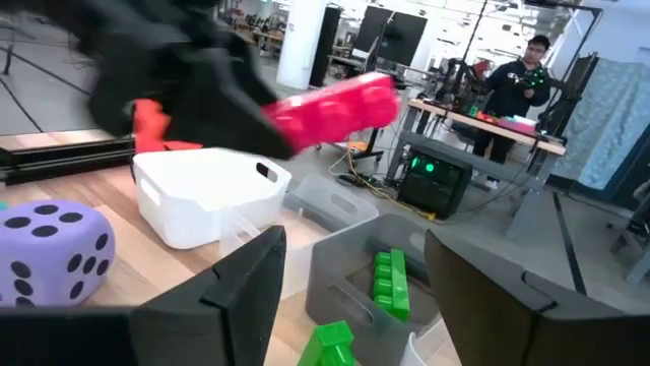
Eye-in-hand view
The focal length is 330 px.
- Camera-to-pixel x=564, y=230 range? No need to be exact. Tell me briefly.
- The camera is 337 cm from pixel x=564, y=230.
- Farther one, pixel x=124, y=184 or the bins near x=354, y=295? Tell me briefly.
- The farther one is pixel x=124, y=184.
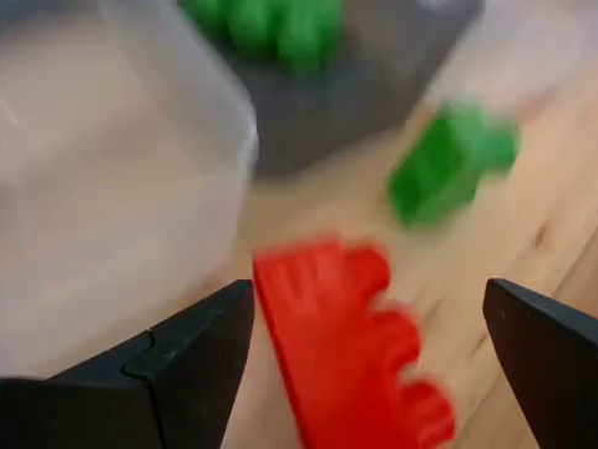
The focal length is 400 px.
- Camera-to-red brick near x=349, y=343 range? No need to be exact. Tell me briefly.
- The camera is 15 cm from the red brick near x=349, y=343.
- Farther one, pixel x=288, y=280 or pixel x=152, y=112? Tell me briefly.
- The farther one is pixel x=152, y=112.
